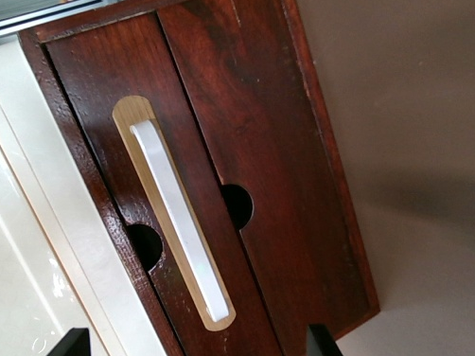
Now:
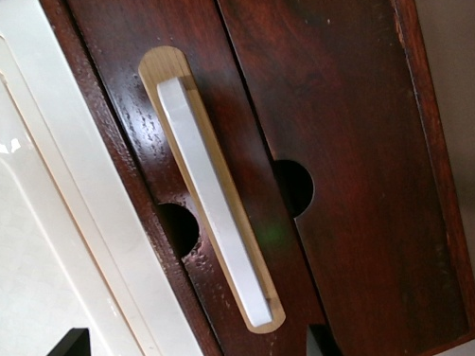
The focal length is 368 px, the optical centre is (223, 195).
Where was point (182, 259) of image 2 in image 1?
[148, 272]
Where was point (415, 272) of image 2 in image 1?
[330, 267]
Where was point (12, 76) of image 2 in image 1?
out of view
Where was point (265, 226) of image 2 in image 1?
[217, 239]
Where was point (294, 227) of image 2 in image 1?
[239, 238]
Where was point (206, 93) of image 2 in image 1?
[167, 132]
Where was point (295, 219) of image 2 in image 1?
[240, 231]
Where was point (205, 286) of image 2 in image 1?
[169, 294]
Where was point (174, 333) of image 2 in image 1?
[141, 341]
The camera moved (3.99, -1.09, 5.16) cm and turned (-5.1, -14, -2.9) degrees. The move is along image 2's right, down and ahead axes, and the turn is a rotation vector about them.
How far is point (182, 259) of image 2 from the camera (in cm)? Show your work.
In image 1: (148, 272)
Lens distortion: small
With the camera's turn undone = (148, 272) rotated by (5.1, 14, 2.9) degrees = (237, 236)
Parallax in x = 237 - 182 = 55 px
Pixels from centre = 237 - 223 = 14 px
Depth = (focal length * move right - pixels from centre * move ahead) / parallax = (368 * 3.99 - 14 * 5.16) / 55 = (1468.32 - 72.24) / 55 = 1396.08 / 55 = 25.4 cm
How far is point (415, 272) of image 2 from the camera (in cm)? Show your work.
In image 1: (330, 267)
Lens distortion: small
With the camera's turn undone = (330, 267) rotated by (5.1, 14, 2.9) degrees = (431, 247)
Parallax in y = 247 - 272 = -25 px
Pixels from centre = 247 - 195 = 52 px
Depth = (focal length * move down - pixels from centre * move ahead) / parallax = (368 * (-1.09) - 52 * 5.16) / (-25) = (-401.12 - 268.32) / (-25) = -669.44 / (-25) = 26.8 cm
